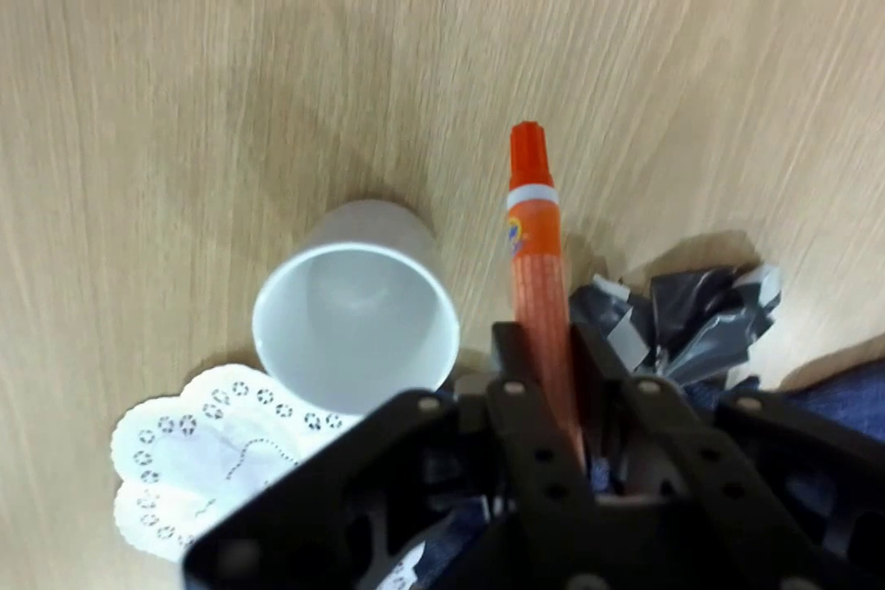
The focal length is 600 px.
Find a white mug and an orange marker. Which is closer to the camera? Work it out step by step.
White mug: pixel (355, 322), depth ≈ 35.0 cm
Orange marker: pixel (533, 215), depth ≈ 17.9 cm
Depths: 17.9 < 35.0
Answer: orange marker
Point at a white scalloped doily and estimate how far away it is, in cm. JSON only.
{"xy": [206, 443], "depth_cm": 41.0}
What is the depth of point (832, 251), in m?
0.358
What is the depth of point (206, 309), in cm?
37.0
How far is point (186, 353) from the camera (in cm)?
38.5
